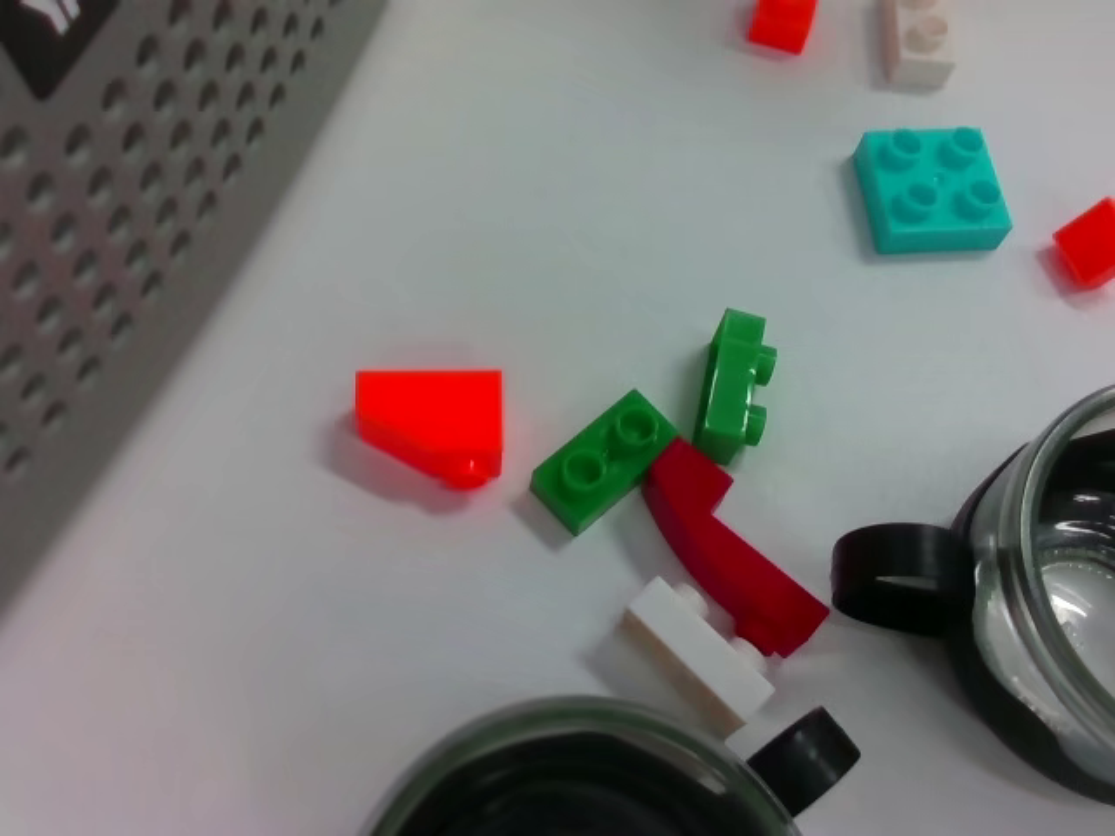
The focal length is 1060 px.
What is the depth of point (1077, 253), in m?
0.266
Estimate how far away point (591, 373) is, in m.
0.250
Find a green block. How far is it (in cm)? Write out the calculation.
Pixel: (586, 478)
Opposite edges: (549, 508), (659, 414)
Size in the image = √((659 − 549)² + (508 − 414)²) = 145 px
True size ≈ 3.1 cm
Distance = focal length × true size / size in the image = 1060 × 3.1 / 145 = 22.7 cm
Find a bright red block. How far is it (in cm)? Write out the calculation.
Pixel: (436, 418)
Opposite edges: (358, 430), (500, 430)
Size in the image = 500 − 358 = 142 px
True size ≈ 3.2 cm
Distance = focal length × true size / size in the image = 1060 × 3.2 / 142 = 23.9 cm
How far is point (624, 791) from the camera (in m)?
0.178
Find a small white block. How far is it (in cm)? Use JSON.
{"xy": [919, 56], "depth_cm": 28.6}
